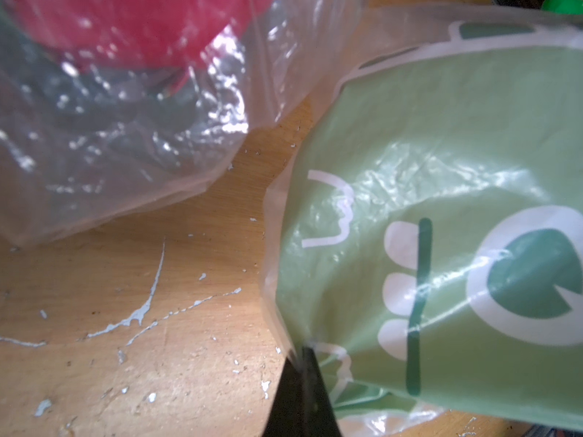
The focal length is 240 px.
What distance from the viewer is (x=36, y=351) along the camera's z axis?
11.7 cm

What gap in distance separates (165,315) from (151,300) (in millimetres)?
12

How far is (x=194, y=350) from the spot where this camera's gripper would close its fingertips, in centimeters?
8.9

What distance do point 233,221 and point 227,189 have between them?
2.1cm

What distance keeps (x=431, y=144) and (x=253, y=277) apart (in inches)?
5.31

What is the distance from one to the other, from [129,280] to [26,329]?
4.3 cm

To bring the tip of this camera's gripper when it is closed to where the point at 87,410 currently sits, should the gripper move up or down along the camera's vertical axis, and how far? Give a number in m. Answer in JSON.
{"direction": "down", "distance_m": 0.040}

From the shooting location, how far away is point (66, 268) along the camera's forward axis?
0.402ft

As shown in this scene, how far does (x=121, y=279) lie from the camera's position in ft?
0.439

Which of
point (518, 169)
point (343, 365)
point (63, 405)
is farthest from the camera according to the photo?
point (63, 405)

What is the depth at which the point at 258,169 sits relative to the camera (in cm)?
17.6

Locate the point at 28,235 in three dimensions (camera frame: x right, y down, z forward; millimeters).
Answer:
(-122, 8, 116)

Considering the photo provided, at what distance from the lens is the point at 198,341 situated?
15.4cm

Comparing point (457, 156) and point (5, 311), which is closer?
point (457, 156)

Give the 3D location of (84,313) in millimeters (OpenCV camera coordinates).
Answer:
(-105, 45, 126)

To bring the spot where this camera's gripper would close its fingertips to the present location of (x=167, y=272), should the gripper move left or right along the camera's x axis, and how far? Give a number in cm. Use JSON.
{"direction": "left", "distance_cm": 7.5}

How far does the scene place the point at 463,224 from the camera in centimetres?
7.7

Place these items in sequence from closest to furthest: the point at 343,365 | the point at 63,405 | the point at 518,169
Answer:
1. the point at 518,169
2. the point at 343,365
3. the point at 63,405

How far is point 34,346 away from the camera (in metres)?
0.116

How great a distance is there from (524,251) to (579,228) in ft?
0.048

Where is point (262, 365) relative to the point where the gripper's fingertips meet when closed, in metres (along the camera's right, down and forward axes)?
(-0.023, 0.048, 0.082)

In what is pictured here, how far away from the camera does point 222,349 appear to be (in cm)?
16.1

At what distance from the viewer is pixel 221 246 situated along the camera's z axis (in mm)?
162

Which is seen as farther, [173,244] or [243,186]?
[243,186]

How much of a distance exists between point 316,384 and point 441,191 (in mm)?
68

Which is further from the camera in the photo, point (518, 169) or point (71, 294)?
point (71, 294)

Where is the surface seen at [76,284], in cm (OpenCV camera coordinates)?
(-10.8, 3.1, 12.5)
